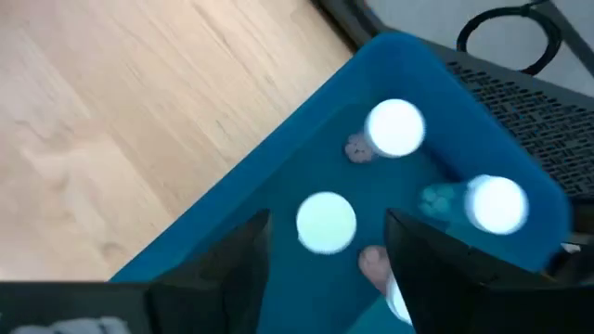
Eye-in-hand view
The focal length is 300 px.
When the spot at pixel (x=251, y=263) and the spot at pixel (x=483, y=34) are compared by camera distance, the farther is the spot at pixel (x=483, y=34).
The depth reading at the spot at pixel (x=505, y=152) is 0.14m.
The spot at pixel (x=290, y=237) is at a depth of 0.19m.
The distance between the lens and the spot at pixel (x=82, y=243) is 0.18m.
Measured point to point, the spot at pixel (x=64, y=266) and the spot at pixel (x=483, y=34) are 1.24m apart.
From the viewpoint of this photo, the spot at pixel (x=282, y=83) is 0.20m away.
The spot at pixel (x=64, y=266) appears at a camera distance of 0.18m.
